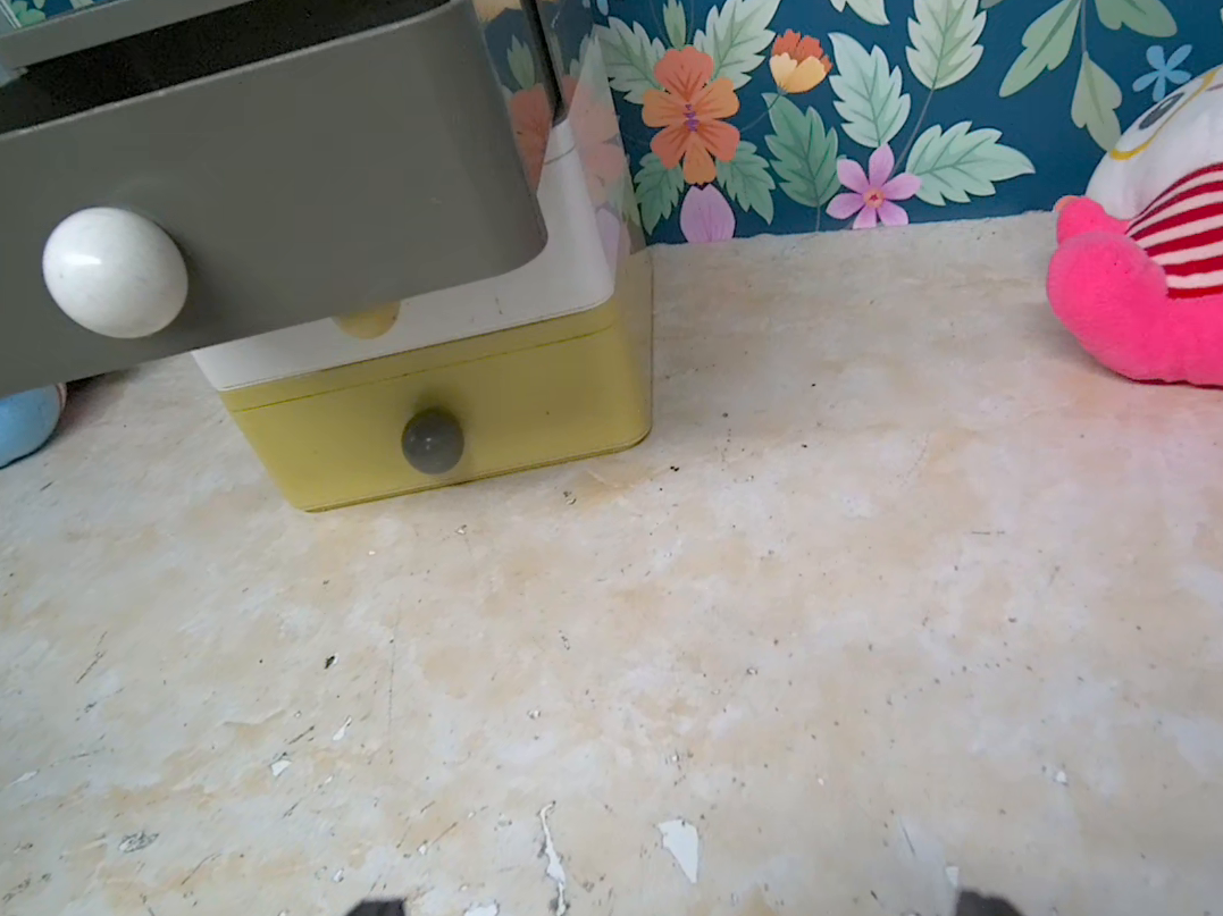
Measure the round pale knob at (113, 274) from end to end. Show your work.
Physical size ≈ 2.8 cm
Edge pixels: (90, 329), (139, 216)
Apparent size = √((139 − 90)² + (329 − 216)²) = 123 px
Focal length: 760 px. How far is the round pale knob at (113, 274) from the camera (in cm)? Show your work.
Distance from the camera = focal length × physical size / apparent size = 760 × 2.8 / 123 = 17.3 cm
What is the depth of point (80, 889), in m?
0.269
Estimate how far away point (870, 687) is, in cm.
25.9
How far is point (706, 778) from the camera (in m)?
0.247
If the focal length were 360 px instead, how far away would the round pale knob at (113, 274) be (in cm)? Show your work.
Distance from the camera = focal length × physical size / apparent size = 360 × 2.8 / 123 = 8.2 cm
